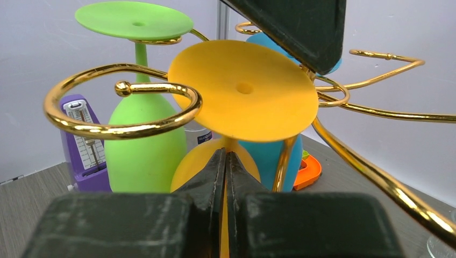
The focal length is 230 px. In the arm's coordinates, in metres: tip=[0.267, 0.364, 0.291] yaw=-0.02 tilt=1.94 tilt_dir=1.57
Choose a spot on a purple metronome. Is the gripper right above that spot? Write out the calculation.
Purple metronome: pixel (83, 149)
Spot straight below the gripper: (224, 155)
Error right in the image ≈ -0.252 m
Error up in the image ≈ 0.217 m
Image right, in the arm's axes = (cos(yaw), sin(yaw)) = (cos(-0.02), sin(-0.02)) = (1.000, -0.020)
Image up, in the arm's axes = (-sin(yaw), cos(yaw)) = (0.020, 1.000)
Move = error right · image right + error up · image up = -0.252 · (1.000, -0.020) + 0.217 · (0.020, 1.000) = (-0.248, 0.222) m
New position = tip + move = (0.267, 0.364) + (-0.248, 0.222) = (0.019, 0.586) m
Length of the move = √((-0.248)² + 0.222²) = 0.333 m
Lined up (within 0.02 m)? 0.333 ≥ 0.02, so no
